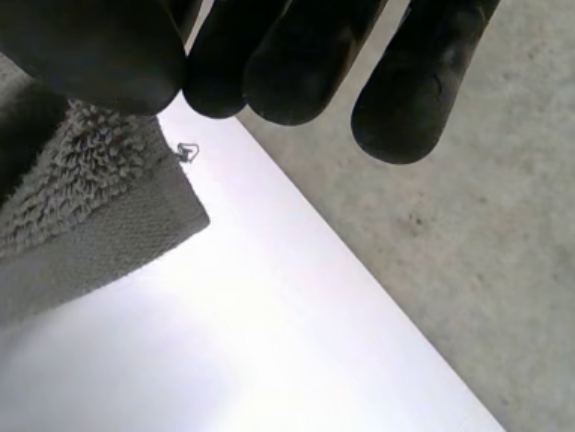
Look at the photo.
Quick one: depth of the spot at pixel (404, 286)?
66.9 centimeters
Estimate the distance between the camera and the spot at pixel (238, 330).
43.9 centimeters
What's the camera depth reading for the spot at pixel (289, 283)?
53.4 centimeters
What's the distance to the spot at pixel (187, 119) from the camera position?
61.1 centimeters
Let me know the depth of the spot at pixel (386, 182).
66.4 centimeters
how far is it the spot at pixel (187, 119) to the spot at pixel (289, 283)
20.7 centimeters
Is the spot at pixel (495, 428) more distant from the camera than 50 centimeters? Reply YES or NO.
YES
